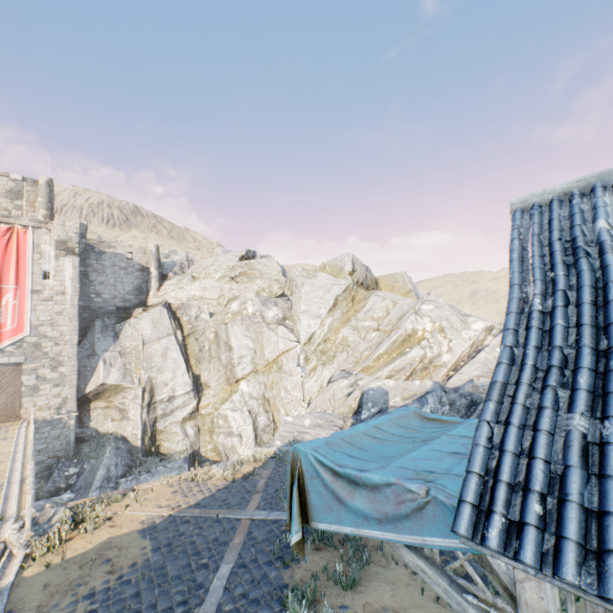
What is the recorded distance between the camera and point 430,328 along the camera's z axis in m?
19.0

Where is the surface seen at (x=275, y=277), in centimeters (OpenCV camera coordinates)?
(-324, -304, 3191)

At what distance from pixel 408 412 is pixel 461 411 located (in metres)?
10.7

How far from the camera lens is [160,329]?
27.2 meters

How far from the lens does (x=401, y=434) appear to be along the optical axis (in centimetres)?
543

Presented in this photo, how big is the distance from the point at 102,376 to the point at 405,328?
75.7ft

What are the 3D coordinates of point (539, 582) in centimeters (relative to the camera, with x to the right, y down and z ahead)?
(196, 233, 258)

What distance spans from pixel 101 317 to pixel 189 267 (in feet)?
31.7

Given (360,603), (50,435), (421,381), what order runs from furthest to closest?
1. (50,435)
2. (421,381)
3. (360,603)

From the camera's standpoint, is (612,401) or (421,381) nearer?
(612,401)

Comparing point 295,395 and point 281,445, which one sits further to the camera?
point 295,395

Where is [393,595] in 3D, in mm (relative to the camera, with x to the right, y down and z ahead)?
(1596, 5318, 5645)

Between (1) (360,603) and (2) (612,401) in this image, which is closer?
(2) (612,401)

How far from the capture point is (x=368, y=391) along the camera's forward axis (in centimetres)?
1706

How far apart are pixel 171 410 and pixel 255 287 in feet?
42.3

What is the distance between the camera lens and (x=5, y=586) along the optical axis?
247 inches

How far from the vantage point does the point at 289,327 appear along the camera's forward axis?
999 inches

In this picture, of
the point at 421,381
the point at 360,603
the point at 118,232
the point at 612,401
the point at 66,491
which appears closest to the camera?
the point at 612,401

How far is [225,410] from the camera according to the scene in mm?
23078

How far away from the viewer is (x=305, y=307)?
84.5 ft

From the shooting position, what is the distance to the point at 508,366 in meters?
2.65

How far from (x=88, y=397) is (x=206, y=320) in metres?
10.8

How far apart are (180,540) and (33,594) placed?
9.03 ft
